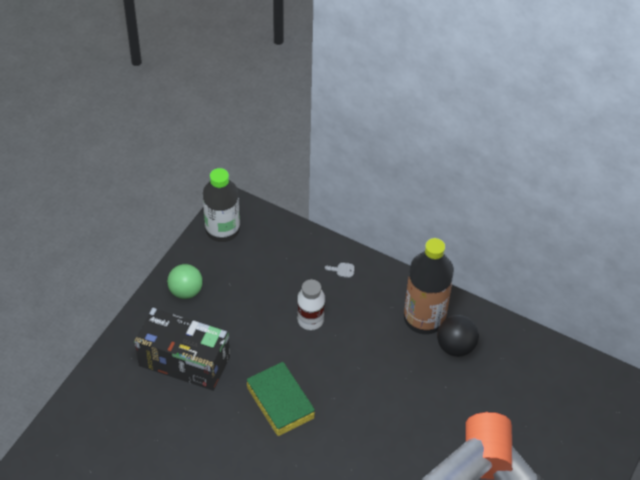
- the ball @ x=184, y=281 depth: 2.1 m
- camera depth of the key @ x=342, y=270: 2.2 m
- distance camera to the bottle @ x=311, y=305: 2.0 m
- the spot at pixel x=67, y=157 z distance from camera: 3.2 m
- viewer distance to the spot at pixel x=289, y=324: 2.1 m
